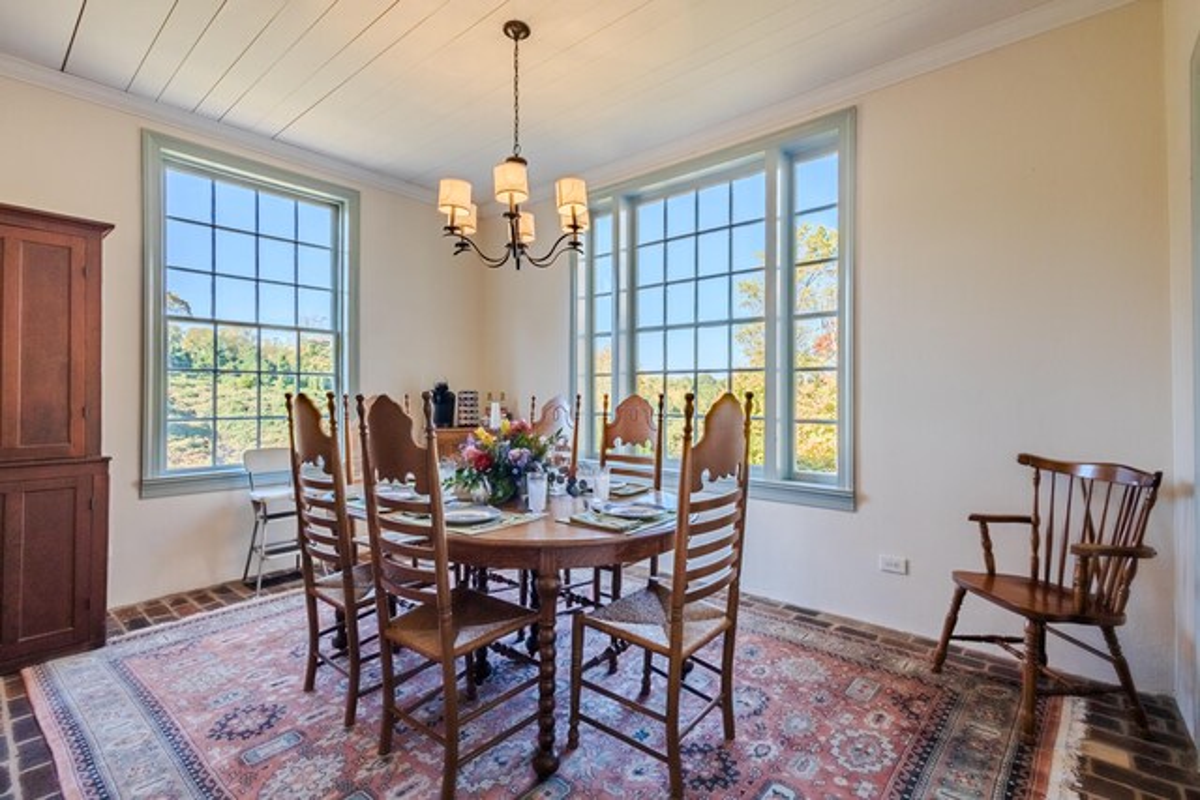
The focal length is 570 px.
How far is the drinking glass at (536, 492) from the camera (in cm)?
226.2
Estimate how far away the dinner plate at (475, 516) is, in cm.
213.1
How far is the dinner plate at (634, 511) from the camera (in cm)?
223.6
